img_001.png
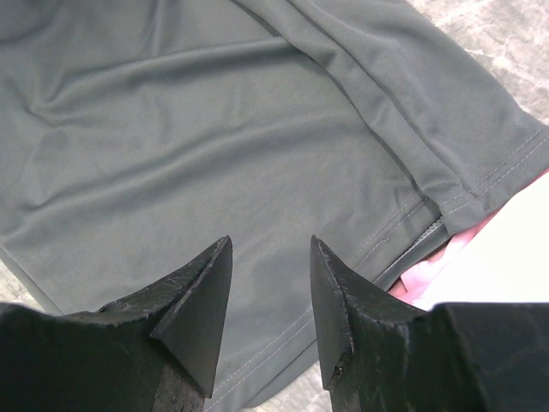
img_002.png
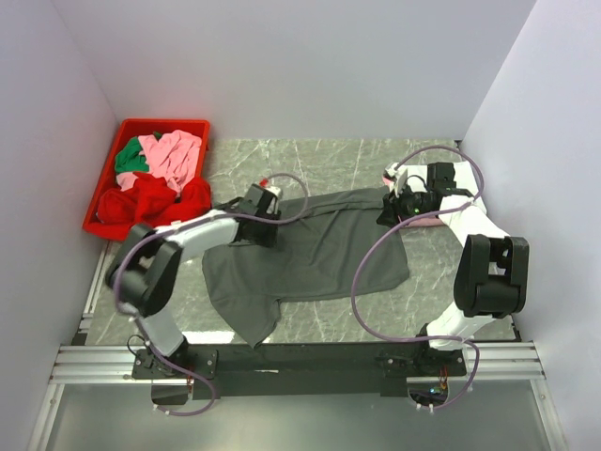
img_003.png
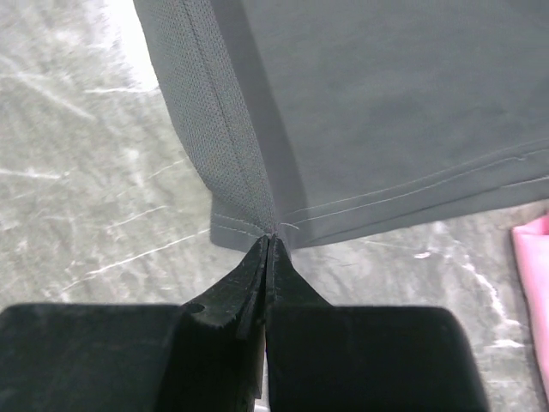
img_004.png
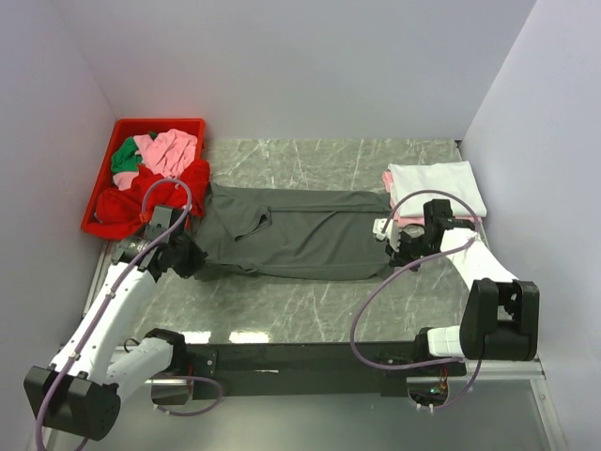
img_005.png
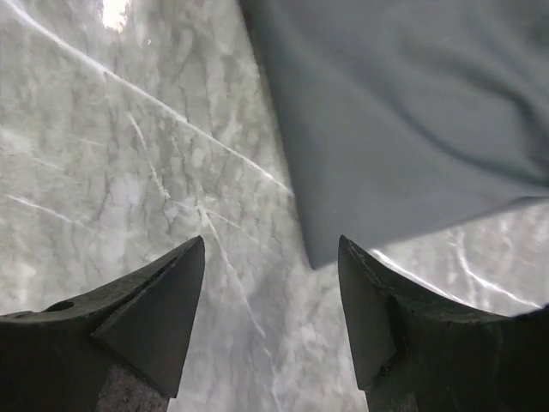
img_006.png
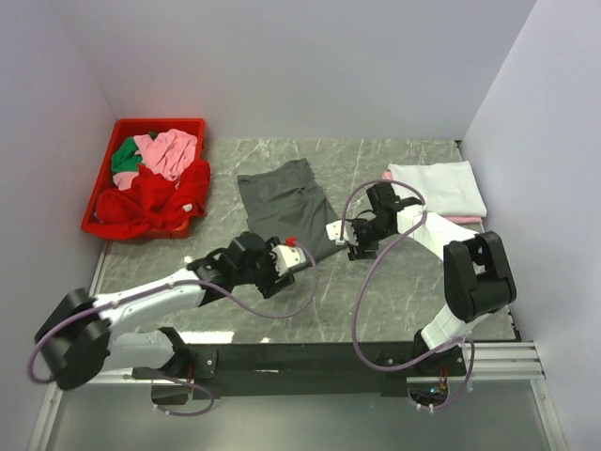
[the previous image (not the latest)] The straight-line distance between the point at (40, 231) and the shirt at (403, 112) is 20.6 cm.
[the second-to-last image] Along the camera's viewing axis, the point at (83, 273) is 18.0 cm out.
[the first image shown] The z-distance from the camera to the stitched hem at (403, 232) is 22.6 cm.
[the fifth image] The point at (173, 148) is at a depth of 17.4 cm.
